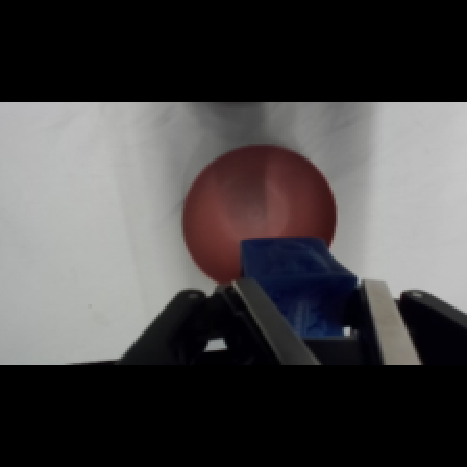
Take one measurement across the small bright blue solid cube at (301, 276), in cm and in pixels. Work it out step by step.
Actual span ≈ 6.0 cm
Edges: (265, 238), (340, 319)
Span in the image = √((340 − 265)² + (319 − 238)²) = 110 px
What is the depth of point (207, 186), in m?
0.30
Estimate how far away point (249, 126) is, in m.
0.31
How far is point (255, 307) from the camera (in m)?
0.09
